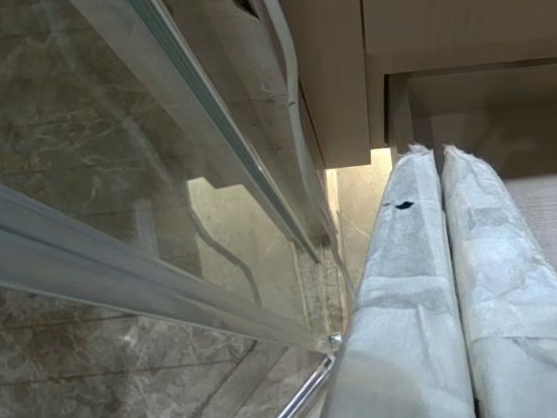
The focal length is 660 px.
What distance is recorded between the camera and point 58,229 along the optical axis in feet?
0.612

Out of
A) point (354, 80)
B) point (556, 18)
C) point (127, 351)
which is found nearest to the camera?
point (556, 18)

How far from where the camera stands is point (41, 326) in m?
0.994

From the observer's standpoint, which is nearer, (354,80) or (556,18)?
(556,18)

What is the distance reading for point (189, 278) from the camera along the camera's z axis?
0.305 m

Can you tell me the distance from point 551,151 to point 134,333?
0.624m

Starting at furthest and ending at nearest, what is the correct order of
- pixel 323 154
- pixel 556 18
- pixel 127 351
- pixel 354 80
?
pixel 127 351 → pixel 323 154 → pixel 354 80 → pixel 556 18

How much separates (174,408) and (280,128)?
21.74 inches

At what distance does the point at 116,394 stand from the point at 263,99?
61.9cm

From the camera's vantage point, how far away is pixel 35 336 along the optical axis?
99.2cm

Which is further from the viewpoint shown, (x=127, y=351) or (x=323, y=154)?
(x=127, y=351)

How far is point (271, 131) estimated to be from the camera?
0.528 metres

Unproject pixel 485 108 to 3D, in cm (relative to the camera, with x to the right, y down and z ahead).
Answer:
(23.5, -11.4, 71.8)

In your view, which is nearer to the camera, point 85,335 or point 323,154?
point 323,154

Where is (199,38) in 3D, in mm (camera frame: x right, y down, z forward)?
(-39, -87, 345)

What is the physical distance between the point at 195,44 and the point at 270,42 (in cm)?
5.2

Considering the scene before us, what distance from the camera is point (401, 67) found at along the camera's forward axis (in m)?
0.575

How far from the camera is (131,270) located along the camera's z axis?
0.779 feet

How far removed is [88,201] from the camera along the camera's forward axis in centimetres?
21.8

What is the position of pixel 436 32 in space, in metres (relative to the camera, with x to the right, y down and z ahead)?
(0.121, -0.136, 0.491)

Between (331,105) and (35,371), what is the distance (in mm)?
616

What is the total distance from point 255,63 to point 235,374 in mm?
612

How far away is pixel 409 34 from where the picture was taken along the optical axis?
0.493 m
